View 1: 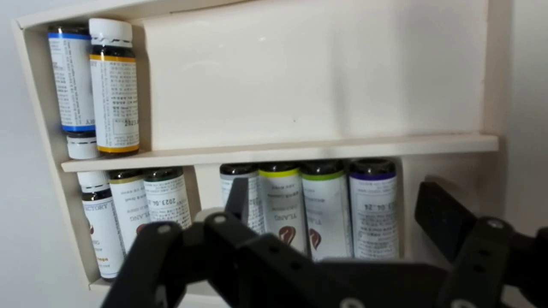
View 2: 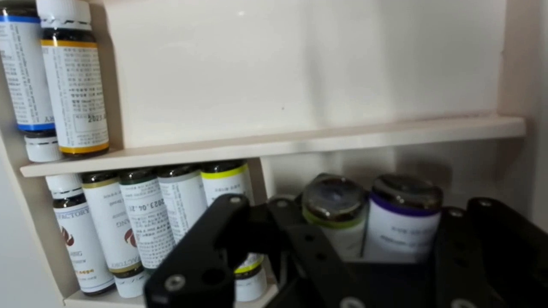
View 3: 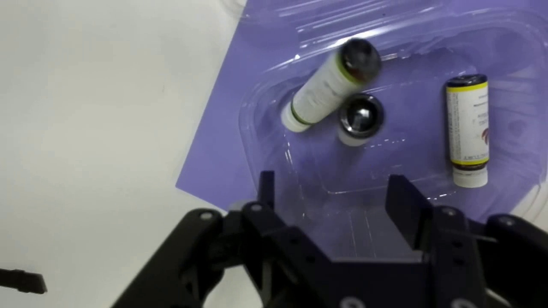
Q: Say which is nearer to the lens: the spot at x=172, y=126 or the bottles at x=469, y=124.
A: bottles at x=469, y=124
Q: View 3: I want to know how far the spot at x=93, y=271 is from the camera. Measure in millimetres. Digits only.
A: 359
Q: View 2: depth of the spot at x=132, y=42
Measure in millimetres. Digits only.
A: 174
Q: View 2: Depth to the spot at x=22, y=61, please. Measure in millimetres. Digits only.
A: 167
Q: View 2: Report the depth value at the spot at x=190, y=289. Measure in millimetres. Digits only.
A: 82
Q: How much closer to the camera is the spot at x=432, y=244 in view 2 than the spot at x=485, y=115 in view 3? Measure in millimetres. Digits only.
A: 116
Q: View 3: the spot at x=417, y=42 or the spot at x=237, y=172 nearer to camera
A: spot at x=417, y=42
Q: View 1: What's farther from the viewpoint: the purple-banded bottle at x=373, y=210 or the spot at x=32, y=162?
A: spot at x=32, y=162
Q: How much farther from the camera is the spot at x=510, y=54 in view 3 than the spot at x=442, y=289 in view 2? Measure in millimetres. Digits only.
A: 142
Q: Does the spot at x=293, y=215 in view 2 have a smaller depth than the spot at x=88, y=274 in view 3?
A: Yes
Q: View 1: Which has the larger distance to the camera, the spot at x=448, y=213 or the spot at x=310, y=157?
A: spot at x=310, y=157
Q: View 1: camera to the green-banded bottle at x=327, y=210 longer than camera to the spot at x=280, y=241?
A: Yes
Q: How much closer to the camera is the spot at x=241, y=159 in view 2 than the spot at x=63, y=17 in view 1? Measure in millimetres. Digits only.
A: 25
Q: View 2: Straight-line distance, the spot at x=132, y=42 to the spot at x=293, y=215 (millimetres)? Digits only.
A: 133
